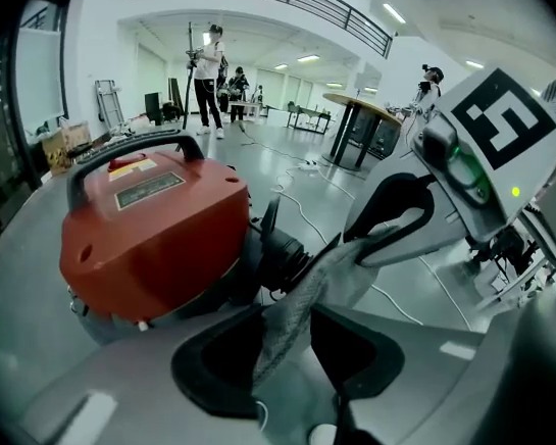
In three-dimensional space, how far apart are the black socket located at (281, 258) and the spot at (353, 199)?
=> 120.6 cm
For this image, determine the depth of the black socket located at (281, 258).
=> 13.7 cm
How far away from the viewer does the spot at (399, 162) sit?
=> 11.7 cm
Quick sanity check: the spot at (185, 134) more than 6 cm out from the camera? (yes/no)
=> yes
